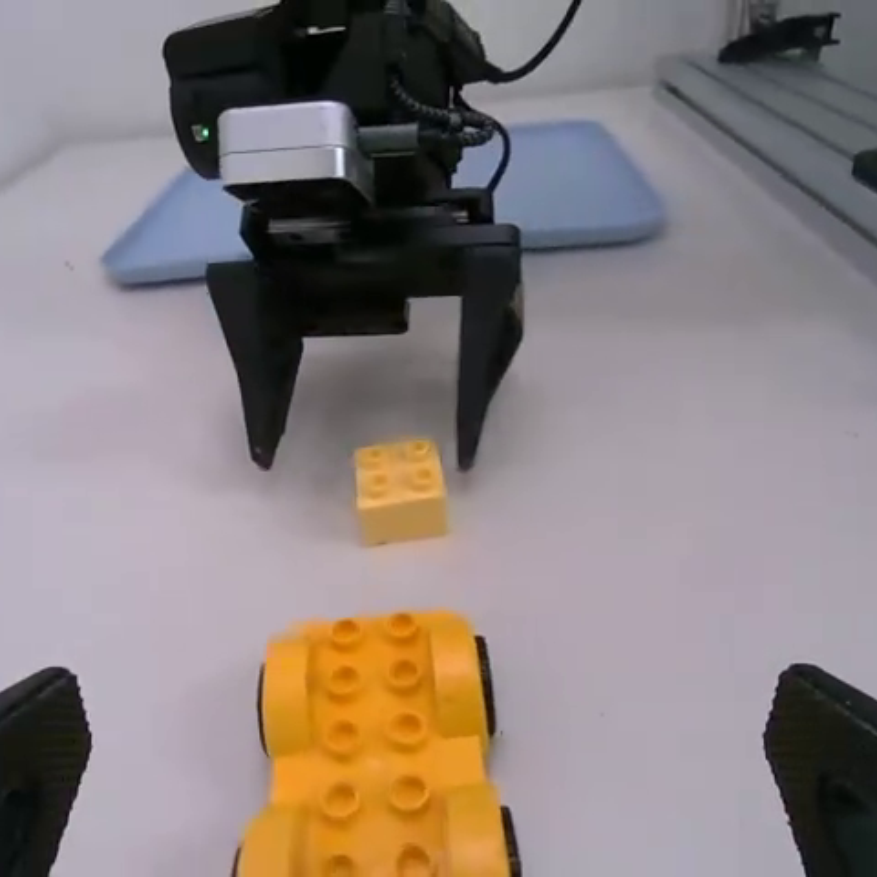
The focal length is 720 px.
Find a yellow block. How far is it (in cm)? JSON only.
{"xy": [390, 795], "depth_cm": 16.1}
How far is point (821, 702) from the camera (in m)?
0.08
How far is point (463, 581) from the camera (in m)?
0.24
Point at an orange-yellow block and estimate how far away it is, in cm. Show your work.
Pixel: (399, 475)
Edges: (393, 444), (407, 540)
Apparent span = √((407 - 393)² + (540 - 444)²) = 97 px
Real span ≈ 3.7 cm
Distance = focal length · real span / apparent span = 720 · 3.7 / 97 = 27.5 cm
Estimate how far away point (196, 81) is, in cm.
22.7
